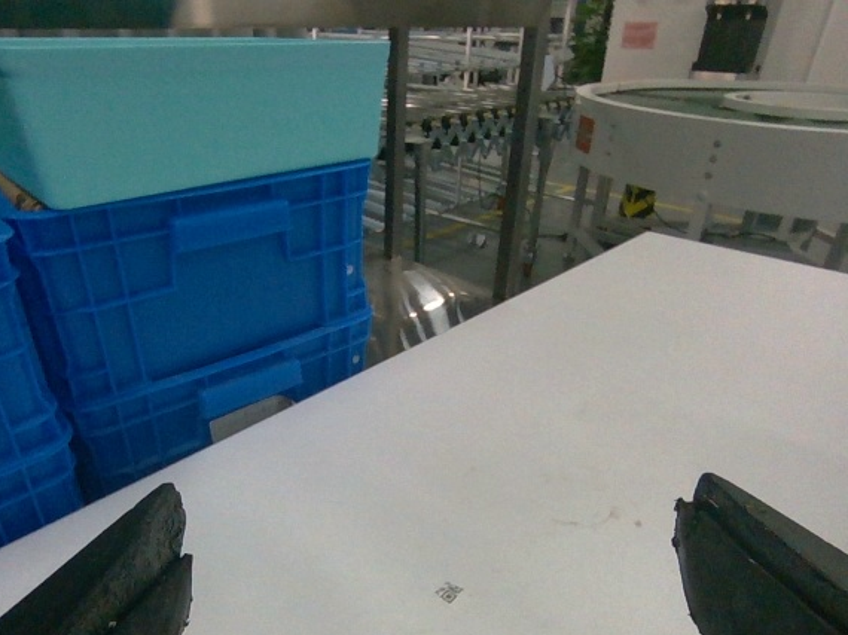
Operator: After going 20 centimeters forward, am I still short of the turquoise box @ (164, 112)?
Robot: yes
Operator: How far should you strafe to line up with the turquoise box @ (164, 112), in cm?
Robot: It's 16.4 centimeters to the left.
